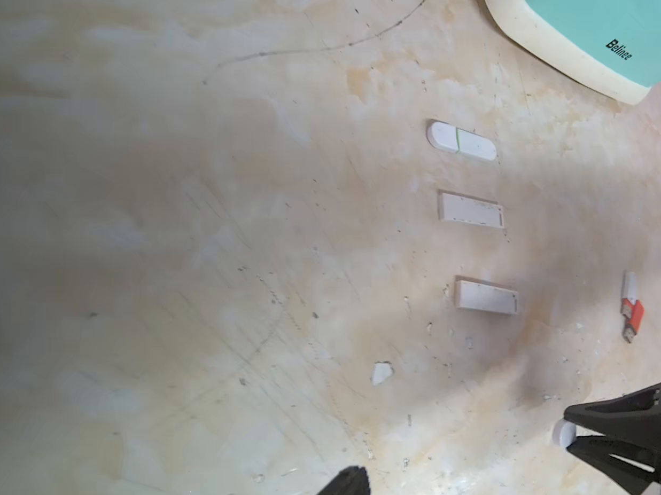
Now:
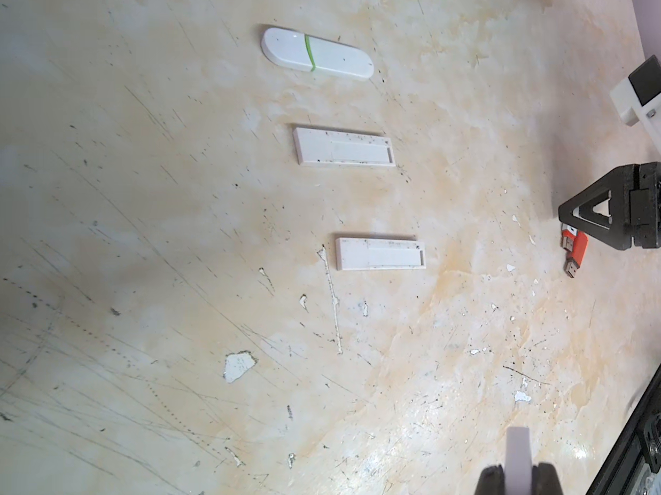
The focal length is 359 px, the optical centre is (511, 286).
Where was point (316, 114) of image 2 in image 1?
[454, 184]
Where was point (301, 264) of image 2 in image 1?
[431, 297]
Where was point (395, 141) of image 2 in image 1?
[504, 209]
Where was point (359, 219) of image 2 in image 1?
[474, 267]
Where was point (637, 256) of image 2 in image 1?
out of view
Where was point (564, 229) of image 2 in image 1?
[624, 297]
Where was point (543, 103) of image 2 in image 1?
[611, 189]
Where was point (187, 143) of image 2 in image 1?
[374, 198]
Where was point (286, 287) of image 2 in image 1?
[419, 314]
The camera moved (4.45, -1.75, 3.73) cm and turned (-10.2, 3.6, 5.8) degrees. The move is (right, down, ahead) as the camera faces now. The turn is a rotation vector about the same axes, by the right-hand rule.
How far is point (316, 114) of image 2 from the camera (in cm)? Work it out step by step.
Match in image 1: (454, 184)
Lens distortion: small, but non-square pixels can throw off triangulation
Depth ≈ 20.4 cm
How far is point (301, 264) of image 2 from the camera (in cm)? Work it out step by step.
Match in image 1: (431, 297)
Lens distortion: small
Without the rotation = (431, 297) rotated by (10.2, -3.6, -5.8) degrees = (404, 242)
Disparity in x = 404 - 301 = 103 px
Pixels from centre = 404 - 511 = -107 px
Depth = (focal length × move right - pixels from centre × move ahead) / disparity = (359 × 4.45 - (-107) × 3.73) / 103 = (1597.55 - (-399.11)) / 103 = 1996.66 / 103 = 19.4 cm
